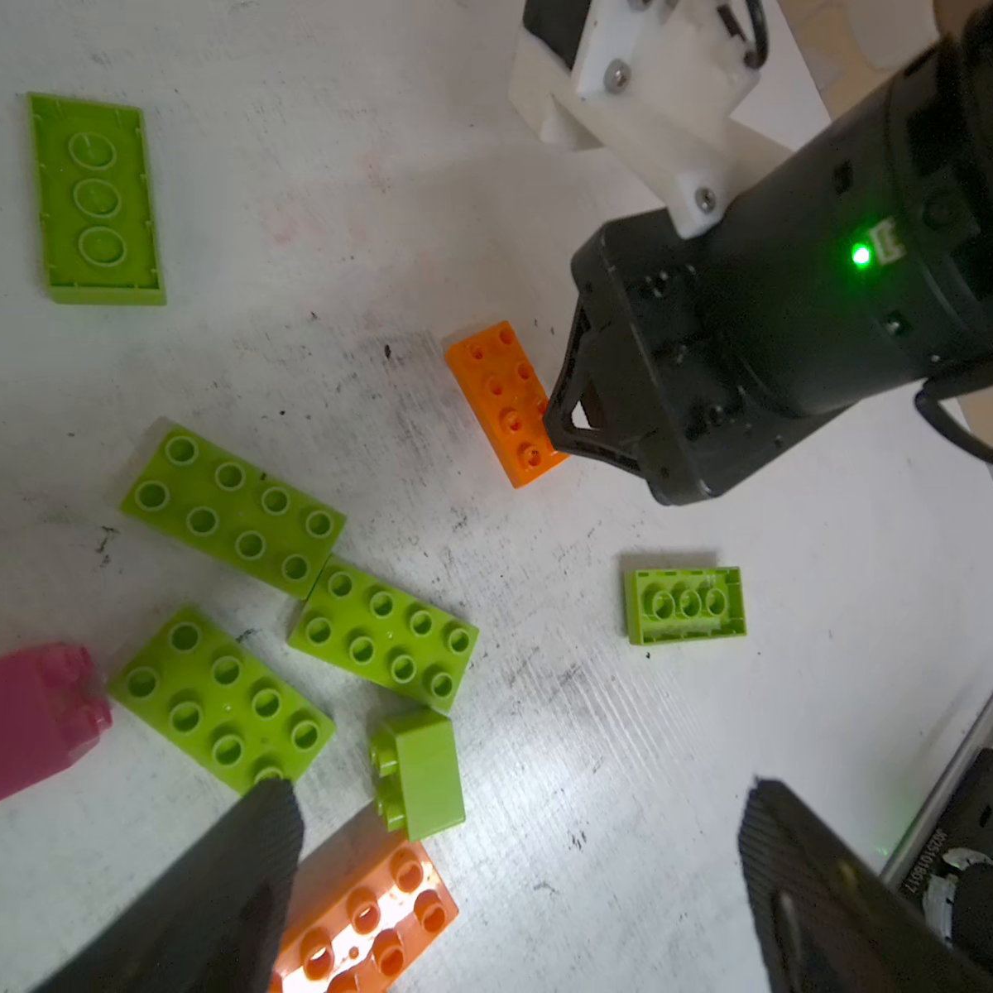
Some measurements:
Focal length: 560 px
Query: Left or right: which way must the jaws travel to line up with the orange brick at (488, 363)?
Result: For the orange brick at (488, 363), it's left.
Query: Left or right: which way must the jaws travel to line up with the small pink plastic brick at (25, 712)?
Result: For the small pink plastic brick at (25, 712), it's left.
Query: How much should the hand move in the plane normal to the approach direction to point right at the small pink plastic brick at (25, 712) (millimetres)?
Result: Aligning the claw with the small pink plastic brick at (25, 712) in the tool frame takes 125 mm left and 21 mm down.
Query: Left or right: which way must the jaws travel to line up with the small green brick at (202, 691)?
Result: For the small green brick at (202, 691), it's left.
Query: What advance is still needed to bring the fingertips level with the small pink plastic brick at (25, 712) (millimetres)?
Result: I'd say 39 mm.
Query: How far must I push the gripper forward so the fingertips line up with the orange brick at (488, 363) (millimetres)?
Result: Something like 169 mm.
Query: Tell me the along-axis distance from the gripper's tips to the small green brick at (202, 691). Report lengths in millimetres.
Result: 66 mm from the fingertips.
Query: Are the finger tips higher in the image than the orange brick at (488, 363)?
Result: No.
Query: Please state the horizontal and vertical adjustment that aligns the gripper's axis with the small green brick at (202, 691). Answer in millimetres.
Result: To center the small green brick at (202, 691) on the tool axis, the gripper moves 100 mm left and 41 mm down.
